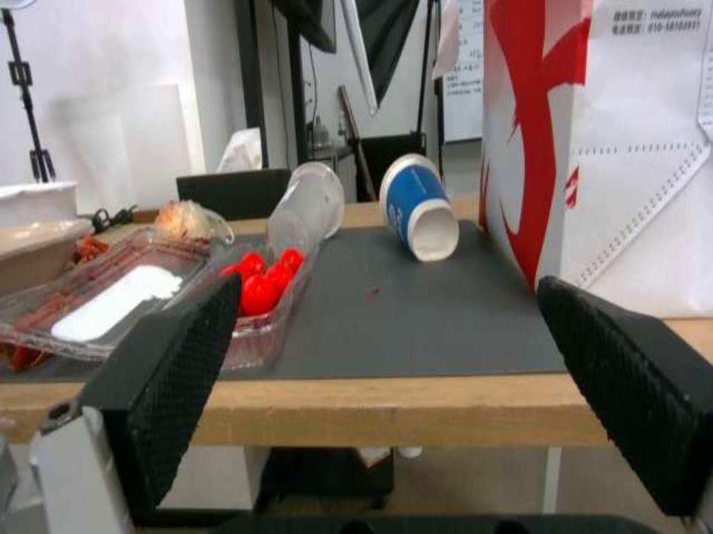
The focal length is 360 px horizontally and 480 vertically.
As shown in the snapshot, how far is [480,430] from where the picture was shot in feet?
0.671

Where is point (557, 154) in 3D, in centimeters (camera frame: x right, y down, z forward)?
(14.7, -6.3, 26.3)

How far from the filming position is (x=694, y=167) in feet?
0.813

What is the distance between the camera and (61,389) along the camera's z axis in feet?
0.833

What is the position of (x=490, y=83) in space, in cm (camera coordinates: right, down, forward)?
(14.1, -14.7, 38.0)

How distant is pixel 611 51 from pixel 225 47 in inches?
37.97

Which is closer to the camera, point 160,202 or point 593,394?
point 593,394

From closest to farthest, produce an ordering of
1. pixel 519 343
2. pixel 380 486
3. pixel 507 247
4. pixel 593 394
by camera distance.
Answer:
pixel 593 394
pixel 519 343
pixel 507 247
pixel 380 486

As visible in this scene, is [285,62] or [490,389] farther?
[285,62]

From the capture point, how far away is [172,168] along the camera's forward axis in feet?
2.773

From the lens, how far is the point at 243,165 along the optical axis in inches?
31.72

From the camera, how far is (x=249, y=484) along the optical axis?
1.093 metres

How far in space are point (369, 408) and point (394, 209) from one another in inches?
11.52

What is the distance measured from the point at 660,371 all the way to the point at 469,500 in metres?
1.217

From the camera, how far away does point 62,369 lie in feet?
0.906

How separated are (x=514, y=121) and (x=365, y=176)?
8.178 feet

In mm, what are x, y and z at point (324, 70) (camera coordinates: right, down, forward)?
(-256, -1142, 2763)

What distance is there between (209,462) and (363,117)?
223.1cm

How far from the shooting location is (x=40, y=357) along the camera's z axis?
0.285 metres

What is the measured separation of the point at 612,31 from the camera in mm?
233

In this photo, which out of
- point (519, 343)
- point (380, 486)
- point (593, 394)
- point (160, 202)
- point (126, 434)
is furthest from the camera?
point (380, 486)

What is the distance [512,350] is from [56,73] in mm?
1108

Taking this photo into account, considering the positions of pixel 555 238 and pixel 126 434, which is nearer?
pixel 126 434
